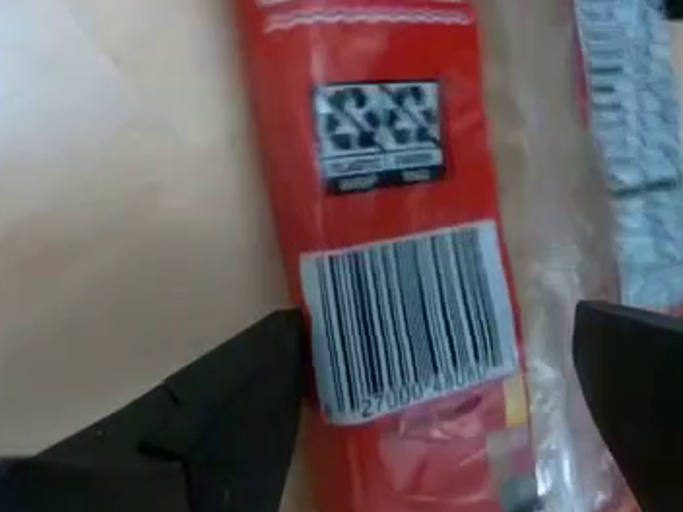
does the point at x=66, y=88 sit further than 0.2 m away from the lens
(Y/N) N.
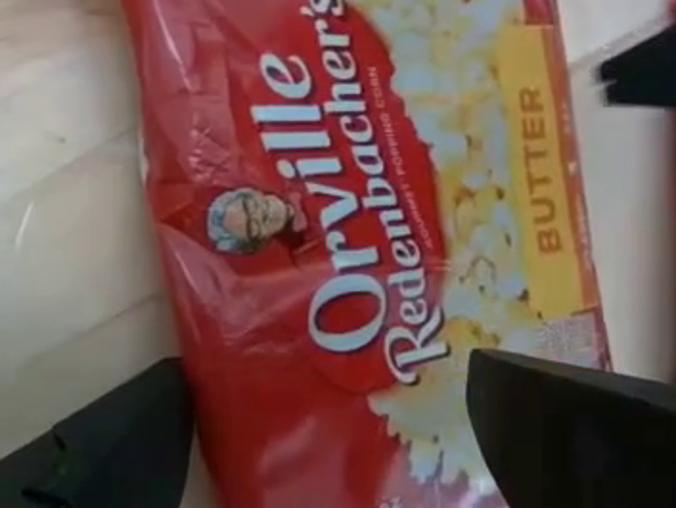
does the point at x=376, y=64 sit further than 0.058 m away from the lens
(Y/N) Y.
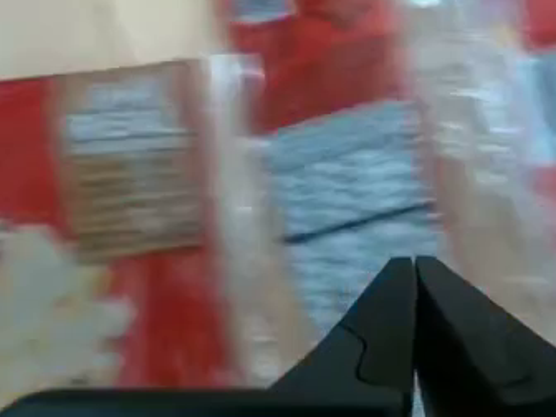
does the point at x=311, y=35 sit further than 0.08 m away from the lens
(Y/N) Y.
